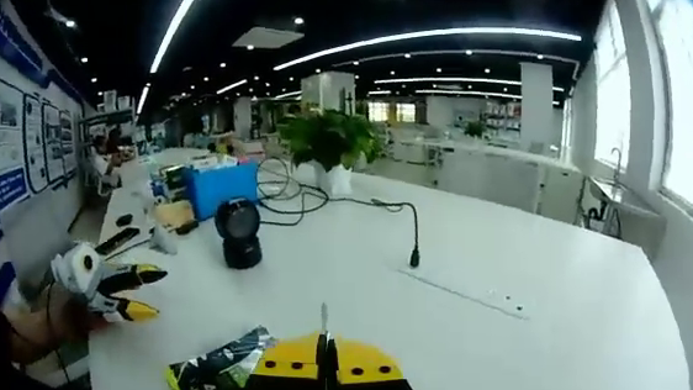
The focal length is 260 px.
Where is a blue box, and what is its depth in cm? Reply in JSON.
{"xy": [210, 186], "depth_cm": 72.9}
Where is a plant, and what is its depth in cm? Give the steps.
Pixel: (331, 137)
Endpoints: (288, 149), (374, 132)
Size in pixels = √((374 − 288)² + (149 − 132)²) = 88 px
True size ≈ 30.4 cm
Depth = focal length × true size ÷ size in pixels = 260 × 30.4 ÷ 88 = 89.8 cm
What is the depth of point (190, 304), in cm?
38.0
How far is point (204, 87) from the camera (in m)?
5.11
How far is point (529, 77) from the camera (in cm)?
348.9
